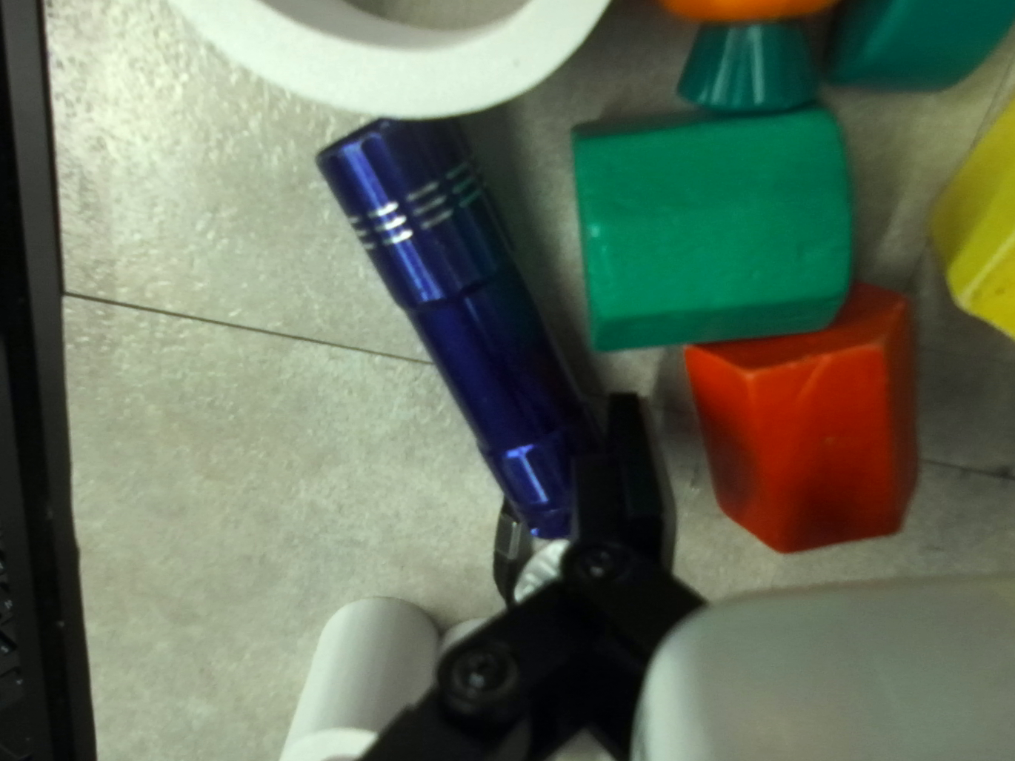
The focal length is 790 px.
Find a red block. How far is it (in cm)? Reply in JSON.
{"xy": [805, 429], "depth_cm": 13.7}
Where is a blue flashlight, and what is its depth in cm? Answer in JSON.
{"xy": [466, 325], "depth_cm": 14.2}
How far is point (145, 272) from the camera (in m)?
0.16
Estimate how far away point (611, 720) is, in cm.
11.1
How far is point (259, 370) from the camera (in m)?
0.17
